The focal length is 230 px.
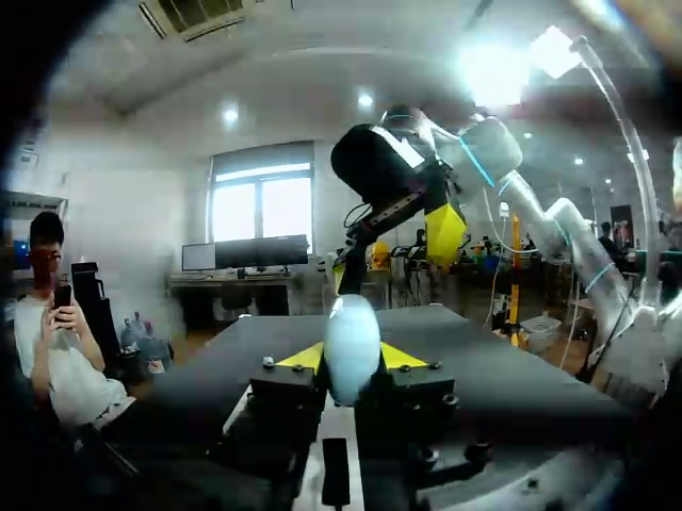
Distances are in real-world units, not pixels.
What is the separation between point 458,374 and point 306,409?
1.062 feet

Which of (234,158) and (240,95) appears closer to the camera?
(240,95)

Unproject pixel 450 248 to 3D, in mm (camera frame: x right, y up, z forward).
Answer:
(60, 7, 127)

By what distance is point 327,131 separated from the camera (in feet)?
8.43

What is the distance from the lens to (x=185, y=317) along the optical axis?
2.32 metres

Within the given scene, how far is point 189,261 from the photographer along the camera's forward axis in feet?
7.53

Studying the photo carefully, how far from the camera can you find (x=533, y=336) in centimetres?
115.6

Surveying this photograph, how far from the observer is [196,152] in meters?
2.35

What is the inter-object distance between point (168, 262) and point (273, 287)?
150.2 cm

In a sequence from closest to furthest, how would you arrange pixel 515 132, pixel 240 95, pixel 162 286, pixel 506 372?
pixel 506 372
pixel 240 95
pixel 162 286
pixel 515 132

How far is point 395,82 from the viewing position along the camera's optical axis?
173.1cm

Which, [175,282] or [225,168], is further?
[225,168]

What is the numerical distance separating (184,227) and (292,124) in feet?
6.52

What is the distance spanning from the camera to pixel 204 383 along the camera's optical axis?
0.27 m

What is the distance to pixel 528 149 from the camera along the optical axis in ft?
7.33

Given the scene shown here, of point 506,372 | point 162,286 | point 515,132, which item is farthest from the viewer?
point 515,132

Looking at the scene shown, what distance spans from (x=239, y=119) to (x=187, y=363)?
2.68 meters

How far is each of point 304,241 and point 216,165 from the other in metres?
1.88

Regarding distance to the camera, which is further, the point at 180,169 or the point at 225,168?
the point at 225,168

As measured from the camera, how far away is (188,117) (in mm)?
1650

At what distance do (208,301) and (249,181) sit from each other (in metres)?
1.75

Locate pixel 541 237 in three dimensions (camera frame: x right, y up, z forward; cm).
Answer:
(54.2, 6.3, 46.3)

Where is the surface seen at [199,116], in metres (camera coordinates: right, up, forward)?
(-1.721, 1.638, 1.718)
